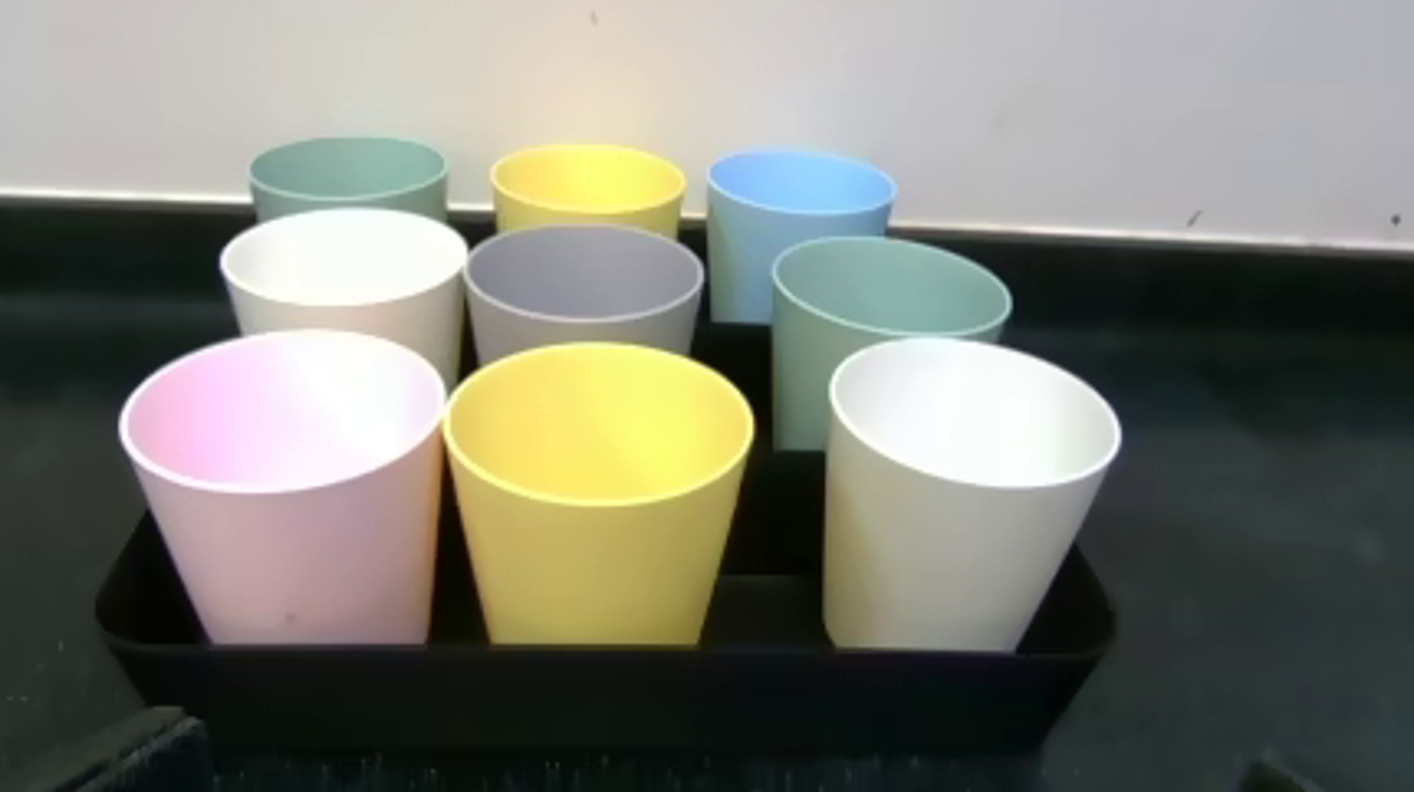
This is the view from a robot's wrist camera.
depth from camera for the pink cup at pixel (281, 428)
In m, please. 0.281
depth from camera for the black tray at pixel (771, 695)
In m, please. 0.270
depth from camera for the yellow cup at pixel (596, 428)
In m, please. 0.292
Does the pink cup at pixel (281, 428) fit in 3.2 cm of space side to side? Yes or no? No
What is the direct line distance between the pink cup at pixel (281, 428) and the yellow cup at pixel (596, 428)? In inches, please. 3.3
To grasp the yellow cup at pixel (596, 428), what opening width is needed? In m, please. 0.063
